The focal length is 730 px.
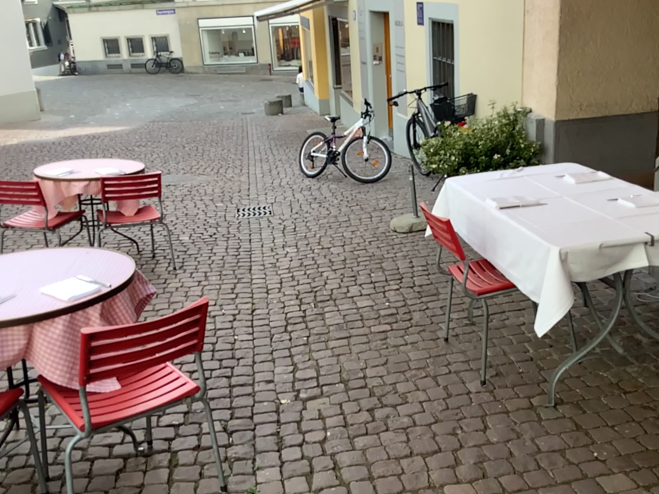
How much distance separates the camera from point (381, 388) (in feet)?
11.0

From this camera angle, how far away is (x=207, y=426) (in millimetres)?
3153

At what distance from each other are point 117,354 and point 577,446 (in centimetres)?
168

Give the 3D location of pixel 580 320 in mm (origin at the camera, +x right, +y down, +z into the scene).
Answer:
(1184, 344, 3433)

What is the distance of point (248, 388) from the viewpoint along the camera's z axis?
3.49 meters

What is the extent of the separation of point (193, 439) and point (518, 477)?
1.31 metres

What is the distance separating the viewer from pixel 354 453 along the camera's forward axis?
2.81m

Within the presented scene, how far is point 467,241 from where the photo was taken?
3.68 m

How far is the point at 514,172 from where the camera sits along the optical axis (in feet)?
12.9

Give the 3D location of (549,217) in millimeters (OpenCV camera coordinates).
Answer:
(925, -125, 3042)

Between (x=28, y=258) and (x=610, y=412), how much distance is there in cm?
243

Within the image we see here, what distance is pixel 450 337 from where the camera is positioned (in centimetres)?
381

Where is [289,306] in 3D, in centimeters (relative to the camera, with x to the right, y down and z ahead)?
(-25, 37, 455)

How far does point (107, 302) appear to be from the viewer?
261 centimetres

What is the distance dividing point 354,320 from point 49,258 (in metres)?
1.82

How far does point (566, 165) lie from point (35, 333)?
113 inches

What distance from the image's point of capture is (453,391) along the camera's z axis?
3213mm
